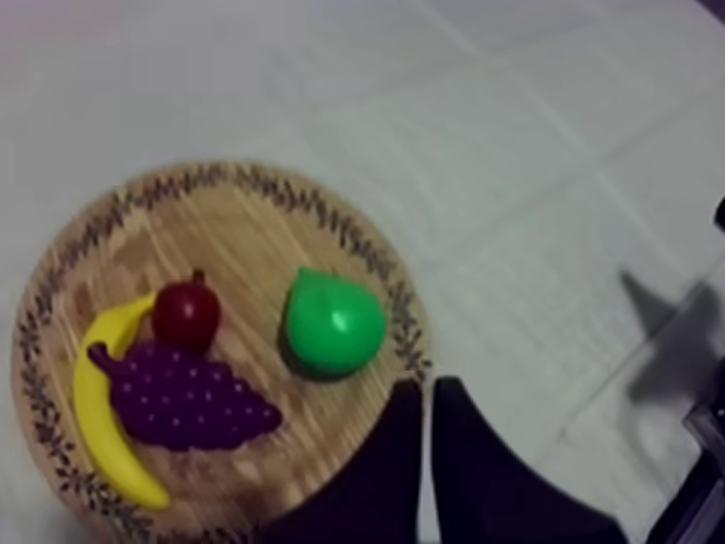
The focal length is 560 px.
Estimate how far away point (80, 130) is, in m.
0.440
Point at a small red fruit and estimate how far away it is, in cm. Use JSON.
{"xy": [185, 314], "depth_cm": 35.7}
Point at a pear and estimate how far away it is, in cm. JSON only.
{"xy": [335, 313], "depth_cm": 37.0}
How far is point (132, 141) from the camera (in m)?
0.453
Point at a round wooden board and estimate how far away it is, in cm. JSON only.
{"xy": [236, 220], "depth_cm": 44.3}
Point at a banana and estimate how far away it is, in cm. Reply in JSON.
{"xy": [115, 326], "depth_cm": 35.5}
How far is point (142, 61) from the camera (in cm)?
48.9
